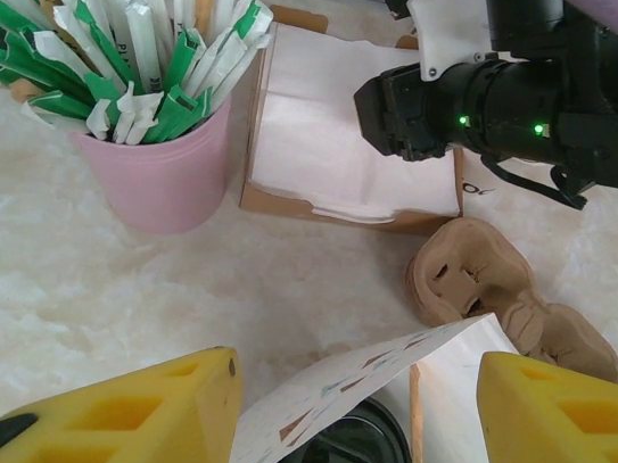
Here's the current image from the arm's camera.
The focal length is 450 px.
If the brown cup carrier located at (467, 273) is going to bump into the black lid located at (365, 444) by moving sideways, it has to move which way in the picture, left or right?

left

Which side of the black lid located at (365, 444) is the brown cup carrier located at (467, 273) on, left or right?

right

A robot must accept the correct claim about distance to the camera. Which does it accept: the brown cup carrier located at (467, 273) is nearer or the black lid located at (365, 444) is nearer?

the black lid is nearer

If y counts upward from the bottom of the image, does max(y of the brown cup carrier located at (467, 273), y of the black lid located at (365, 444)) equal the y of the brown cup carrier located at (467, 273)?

yes

